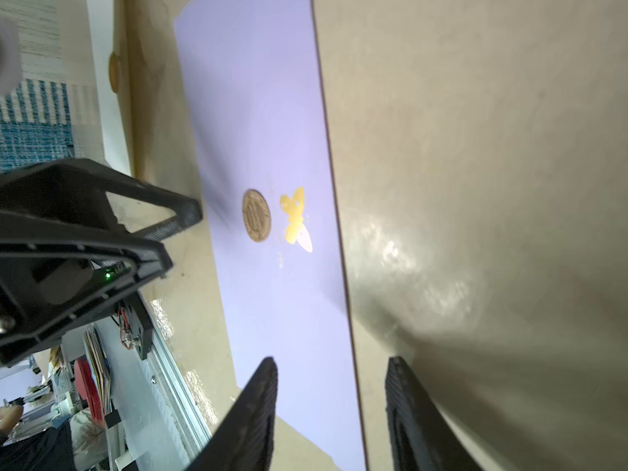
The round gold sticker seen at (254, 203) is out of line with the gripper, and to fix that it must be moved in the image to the right.
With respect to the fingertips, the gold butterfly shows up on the left side of the frame.
